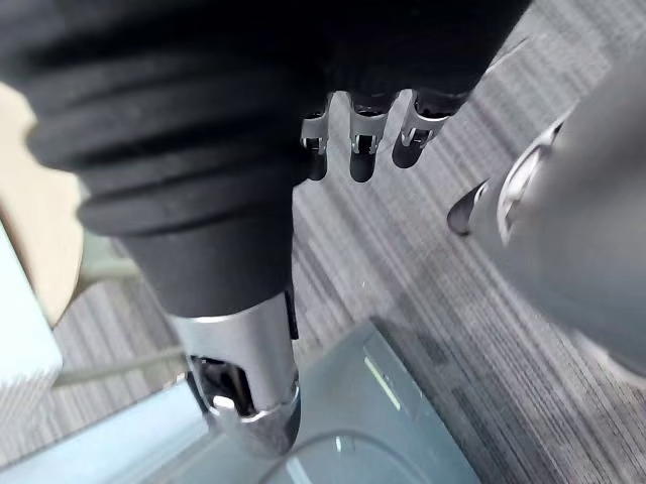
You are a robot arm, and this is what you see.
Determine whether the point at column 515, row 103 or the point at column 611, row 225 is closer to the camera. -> The point at column 611, row 225.
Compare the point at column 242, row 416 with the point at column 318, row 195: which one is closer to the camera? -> The point at column 242, row 416.
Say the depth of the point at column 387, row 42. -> 2.5 inches.
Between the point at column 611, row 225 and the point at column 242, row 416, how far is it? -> 5.9 inches.
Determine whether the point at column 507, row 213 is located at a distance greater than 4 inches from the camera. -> Yes.
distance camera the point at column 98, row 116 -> 1.8 inches.
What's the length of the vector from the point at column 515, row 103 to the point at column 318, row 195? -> 15.0 inches.
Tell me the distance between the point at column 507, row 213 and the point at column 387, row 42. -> 6.6 inches.
